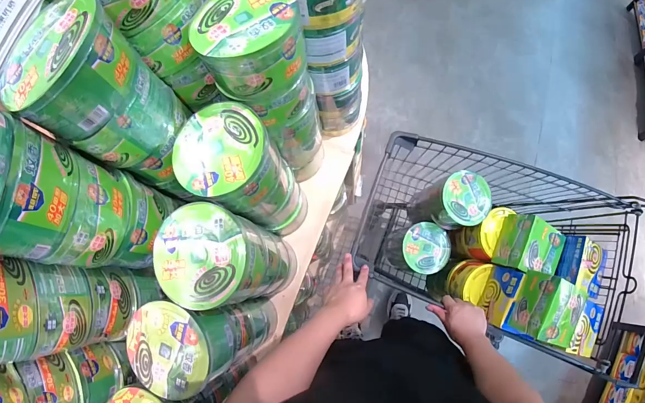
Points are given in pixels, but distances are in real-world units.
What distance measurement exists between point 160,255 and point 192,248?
49 mm

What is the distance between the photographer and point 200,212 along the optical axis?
416mm

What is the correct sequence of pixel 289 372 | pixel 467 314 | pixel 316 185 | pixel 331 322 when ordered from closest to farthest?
pixel 289 372
pixel 331 322
pixel 467 314
pixel 316 185

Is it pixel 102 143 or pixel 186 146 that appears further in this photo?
pixel 186 146

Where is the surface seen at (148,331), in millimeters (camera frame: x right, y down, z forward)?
(-238, 165, 386)

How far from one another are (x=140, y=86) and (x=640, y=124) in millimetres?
2382

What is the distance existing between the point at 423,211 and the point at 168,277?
2.298ft

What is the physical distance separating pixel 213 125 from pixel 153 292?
30.0 cm

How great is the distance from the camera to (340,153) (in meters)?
0.834

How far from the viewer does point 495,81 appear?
1.540 meters

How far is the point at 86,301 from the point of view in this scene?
0.349 metres

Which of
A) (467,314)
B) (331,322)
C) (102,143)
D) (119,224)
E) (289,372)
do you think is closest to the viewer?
(102,143)

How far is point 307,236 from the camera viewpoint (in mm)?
795

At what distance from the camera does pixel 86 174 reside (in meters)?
0.310

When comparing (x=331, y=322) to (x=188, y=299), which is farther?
(x=331, y=322)

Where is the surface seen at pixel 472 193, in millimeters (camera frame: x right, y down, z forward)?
(357, -26, 755)

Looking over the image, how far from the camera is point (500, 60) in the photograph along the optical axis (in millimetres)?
1560

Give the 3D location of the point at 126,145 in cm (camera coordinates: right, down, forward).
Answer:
(-23.6, -7.4, 35.4)

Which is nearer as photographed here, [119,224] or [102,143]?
[102,143]

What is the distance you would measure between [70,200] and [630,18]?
3.230 meters

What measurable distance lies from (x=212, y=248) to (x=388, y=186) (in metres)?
0.733

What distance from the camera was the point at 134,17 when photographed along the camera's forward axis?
0.302 meters

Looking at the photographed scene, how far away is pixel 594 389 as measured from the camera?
1.061 meters
